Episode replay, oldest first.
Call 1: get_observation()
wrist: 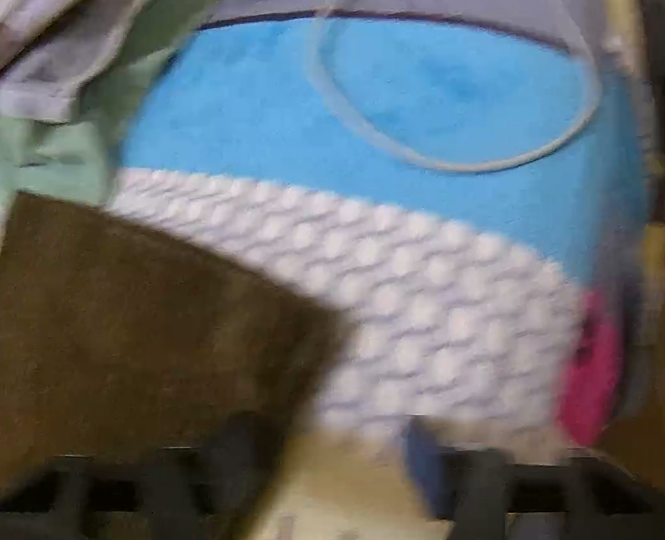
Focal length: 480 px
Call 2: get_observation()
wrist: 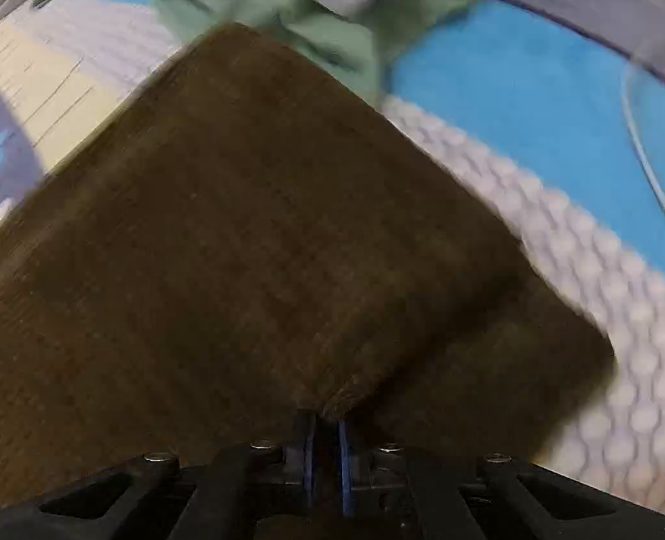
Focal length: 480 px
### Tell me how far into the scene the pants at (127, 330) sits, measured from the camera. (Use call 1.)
19.9 cm

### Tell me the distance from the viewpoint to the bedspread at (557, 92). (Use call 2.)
22.8 cm

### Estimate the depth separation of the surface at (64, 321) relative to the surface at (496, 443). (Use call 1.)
5.4 cm

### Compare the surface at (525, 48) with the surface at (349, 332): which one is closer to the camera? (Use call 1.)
The surface at (349, 332)

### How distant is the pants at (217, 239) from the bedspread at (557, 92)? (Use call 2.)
19.1 cm

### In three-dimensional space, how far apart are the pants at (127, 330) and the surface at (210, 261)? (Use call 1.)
4.9 cm

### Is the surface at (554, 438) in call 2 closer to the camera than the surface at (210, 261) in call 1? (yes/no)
Yes

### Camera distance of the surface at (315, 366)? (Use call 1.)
17.5 cm

